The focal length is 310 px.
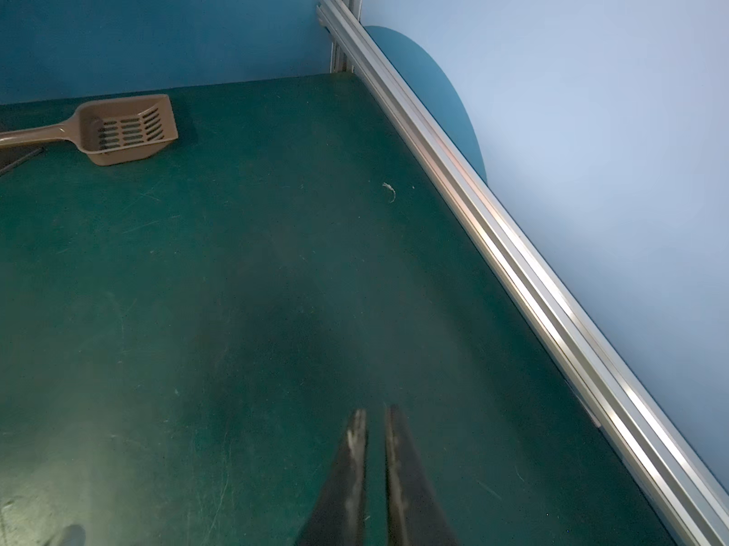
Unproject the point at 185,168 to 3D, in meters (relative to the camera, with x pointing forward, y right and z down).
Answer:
(0.382, -0.224, -0.122)

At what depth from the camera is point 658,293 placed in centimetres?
24.9

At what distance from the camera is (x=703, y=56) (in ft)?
0.617

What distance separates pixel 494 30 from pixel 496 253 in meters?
0.215

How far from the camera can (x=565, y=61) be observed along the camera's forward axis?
25.6 cm

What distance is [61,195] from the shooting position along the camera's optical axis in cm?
33.7

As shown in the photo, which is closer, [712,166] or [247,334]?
[712,166]

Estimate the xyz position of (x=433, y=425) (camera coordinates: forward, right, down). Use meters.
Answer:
(0.289, 0.064, 0.131)

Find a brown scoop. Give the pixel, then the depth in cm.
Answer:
[121,130], 38.0 cm

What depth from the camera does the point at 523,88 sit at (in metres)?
0.296

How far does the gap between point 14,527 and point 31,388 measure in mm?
86

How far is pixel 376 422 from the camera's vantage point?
0.281 m

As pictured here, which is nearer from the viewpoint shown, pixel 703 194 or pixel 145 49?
pixel 703 194

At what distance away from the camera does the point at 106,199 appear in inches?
13.53

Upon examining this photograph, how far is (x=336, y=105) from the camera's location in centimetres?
49.6

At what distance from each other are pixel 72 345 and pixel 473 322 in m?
0.381

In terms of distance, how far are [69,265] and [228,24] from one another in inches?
14.40

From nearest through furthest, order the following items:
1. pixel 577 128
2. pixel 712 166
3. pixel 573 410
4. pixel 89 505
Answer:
pixel 712 166 < pixel 89 505 < pixel 577 128 < pixel 573 410
